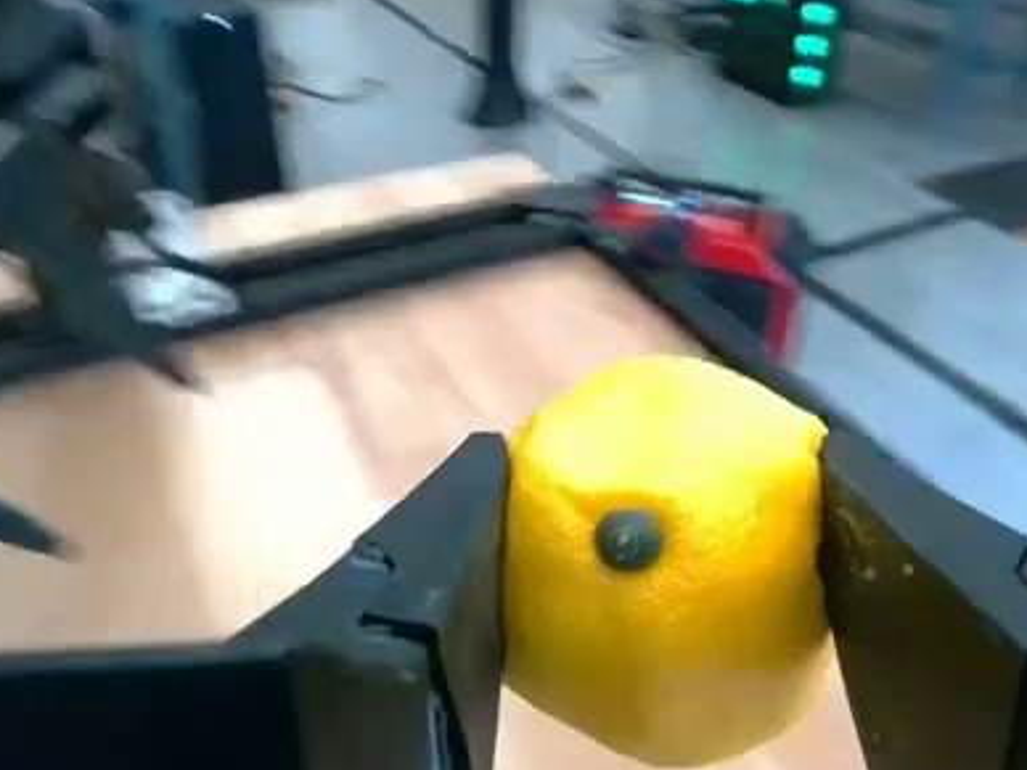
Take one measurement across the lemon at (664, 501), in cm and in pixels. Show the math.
True span ≈ 4.7 cm
Edges: (664, 358), (664, 766)
Span in the image = 766 - 358 = 408 px
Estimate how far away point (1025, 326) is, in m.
2.203
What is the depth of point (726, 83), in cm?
374.5
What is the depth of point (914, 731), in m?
0.078
